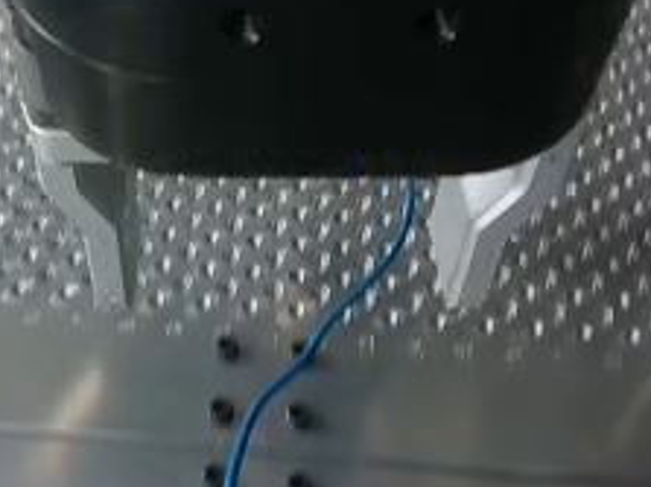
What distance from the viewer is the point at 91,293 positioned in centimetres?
37.3

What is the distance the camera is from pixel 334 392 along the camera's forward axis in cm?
35.2

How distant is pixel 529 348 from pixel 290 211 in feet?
0.406

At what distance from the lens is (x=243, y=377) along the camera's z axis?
0.352 metres

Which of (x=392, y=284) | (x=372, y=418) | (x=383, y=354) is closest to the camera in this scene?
(x=372, y=418)

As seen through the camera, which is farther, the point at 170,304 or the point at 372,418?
the point at 170,304

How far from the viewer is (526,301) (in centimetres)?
39.8

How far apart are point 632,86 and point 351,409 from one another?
28.0cm

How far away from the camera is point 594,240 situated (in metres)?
0.428

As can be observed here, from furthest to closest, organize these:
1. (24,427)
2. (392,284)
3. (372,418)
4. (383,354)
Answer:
(392,284)
(383,354)
(372,418)
(24,427)

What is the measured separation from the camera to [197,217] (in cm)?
41.4

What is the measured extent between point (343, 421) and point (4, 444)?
12.8cm

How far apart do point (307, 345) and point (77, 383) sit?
0.094 meters

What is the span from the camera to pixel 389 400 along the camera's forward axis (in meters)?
0.353

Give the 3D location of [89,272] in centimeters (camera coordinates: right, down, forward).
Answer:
(-10.4, 1.3, 38.1)

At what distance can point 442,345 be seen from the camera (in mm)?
375

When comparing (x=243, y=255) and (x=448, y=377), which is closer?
(x=448, y=377)

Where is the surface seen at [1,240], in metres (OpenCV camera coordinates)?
(-0.146, -0.001, 0.388)

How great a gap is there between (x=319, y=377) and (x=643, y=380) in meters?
0.130

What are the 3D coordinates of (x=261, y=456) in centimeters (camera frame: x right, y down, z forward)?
(-2.4, 7.9, 32.9)

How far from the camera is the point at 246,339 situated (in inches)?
14.40

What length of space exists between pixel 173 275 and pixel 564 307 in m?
0.170

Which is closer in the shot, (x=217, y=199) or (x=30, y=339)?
(x=30, y=339)
